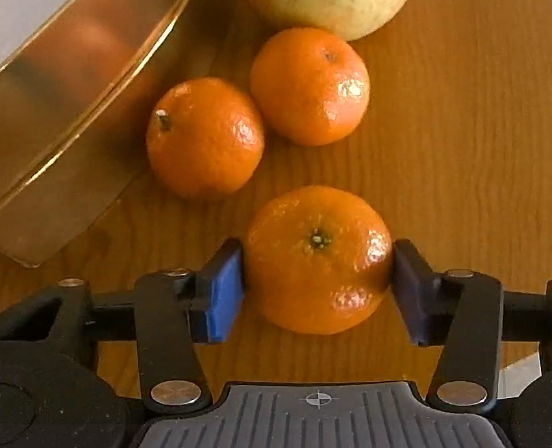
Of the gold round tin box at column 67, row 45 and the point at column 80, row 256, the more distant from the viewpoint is the point at column 80, row 256.
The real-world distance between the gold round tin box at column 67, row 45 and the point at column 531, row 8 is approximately 0.224 meters.
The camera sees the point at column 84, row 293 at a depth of 0.090 meters.
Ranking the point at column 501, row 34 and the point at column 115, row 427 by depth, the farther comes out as the point at column 501, row 34.
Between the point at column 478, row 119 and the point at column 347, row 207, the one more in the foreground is the point at column 347, row 207.
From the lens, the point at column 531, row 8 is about 0.213 meters away.
